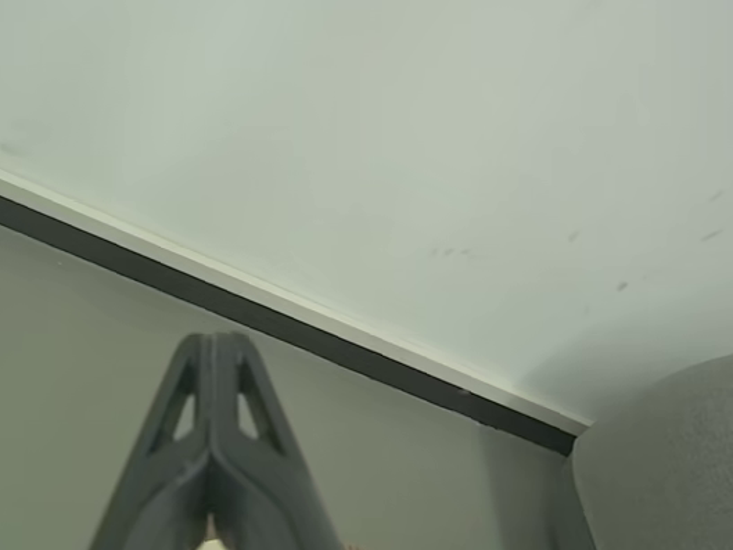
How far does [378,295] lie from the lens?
2.610 ft

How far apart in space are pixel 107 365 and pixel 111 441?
0.305 feet

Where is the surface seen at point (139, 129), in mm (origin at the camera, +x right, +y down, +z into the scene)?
(-224, -148, 651)

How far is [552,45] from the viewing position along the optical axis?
2.150 feet

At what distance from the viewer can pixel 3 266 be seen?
656mm

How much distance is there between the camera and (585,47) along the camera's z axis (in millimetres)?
660

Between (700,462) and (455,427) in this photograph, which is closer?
(700,462)

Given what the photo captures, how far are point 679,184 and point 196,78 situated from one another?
0.488m

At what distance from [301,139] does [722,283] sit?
490 millimetres

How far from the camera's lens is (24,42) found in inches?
23.25

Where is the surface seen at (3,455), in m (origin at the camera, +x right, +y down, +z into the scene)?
(-0.309, 0.155, 0.516)

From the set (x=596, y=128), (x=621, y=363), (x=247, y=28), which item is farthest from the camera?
(x=621, y=363)

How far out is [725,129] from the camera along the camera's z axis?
718 mm

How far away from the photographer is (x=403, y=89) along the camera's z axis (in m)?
0.663

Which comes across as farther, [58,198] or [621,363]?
[621,363]

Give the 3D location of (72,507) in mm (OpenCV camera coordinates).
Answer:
(-246, 200, 521)

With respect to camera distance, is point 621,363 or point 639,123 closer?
point 639,123

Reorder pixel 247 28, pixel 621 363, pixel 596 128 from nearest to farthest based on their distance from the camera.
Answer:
pixel 247 28
pixel 596 128
pixel 621 363

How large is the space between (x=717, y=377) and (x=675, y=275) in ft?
0.452

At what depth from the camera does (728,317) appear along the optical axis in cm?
85.2

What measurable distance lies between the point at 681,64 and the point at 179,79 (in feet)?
1.483

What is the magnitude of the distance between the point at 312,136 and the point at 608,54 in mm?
270

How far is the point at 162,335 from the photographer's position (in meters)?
0.720
